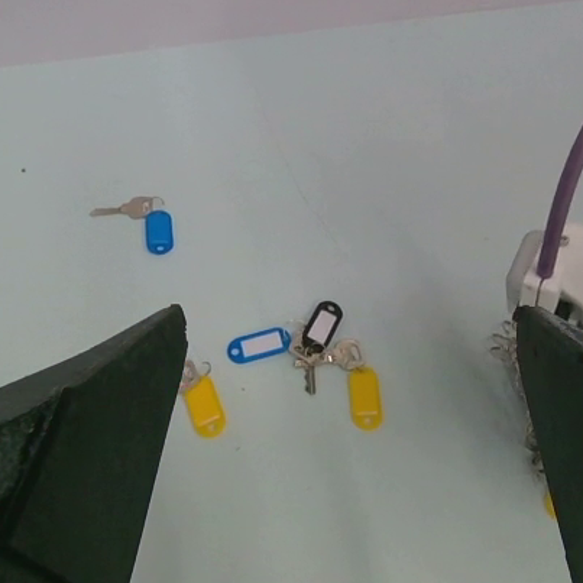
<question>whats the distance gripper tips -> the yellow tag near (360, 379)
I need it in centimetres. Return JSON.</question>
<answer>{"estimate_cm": 27.9}</answer>
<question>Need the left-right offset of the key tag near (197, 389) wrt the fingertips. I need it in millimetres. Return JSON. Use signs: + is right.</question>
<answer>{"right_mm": -110}</answer>
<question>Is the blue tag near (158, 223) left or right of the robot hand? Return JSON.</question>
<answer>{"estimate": "left"}</answer>
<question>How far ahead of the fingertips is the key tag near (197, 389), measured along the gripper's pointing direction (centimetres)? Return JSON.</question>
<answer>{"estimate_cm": 10.0}</answer>
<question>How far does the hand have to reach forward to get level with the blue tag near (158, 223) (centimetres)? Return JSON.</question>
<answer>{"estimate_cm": 24.9}</answer>
